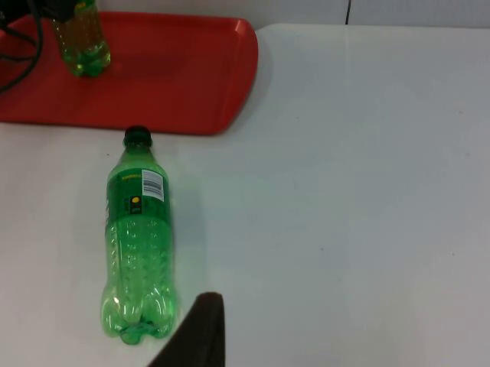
Vertically in the image, from the red tray at column 179, row 76 to the black cap at column 136, row 135: up or down?
[A] up
[B] down
B

is a 2 centimeters opening between the fingers wide enough for the bottle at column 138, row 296?
[A] No
[B] Yes
A

Which way, closer to the camera or farther from it, must the red tray at column 179, row 76 be carried to arrive at the bottle?
[A] closer
[B] farther
A

Assuming the camera doesn't move, which way should the black cap at column 136, row 135 be pushed sideways so it sits in the horizontal centre of the image?
[A] left
[B] right
B

Toward the black cap at column 136, row 135, does the bottle need to move up or down in the image?
[A] down
[B] up
B

